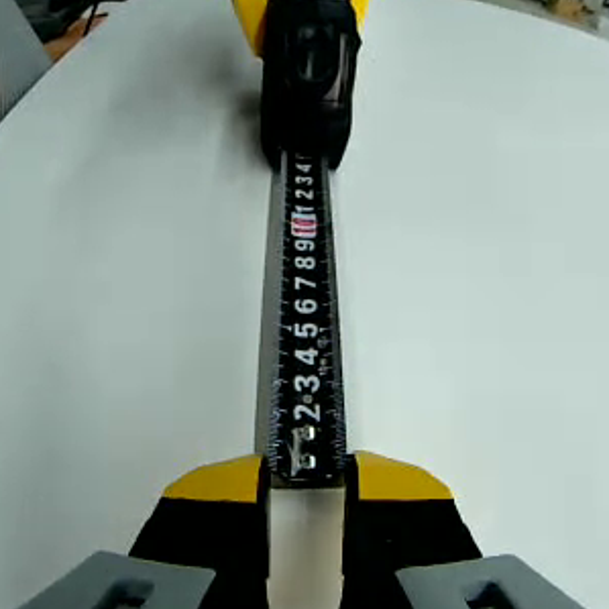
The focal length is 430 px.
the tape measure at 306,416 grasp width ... 0.9 inches
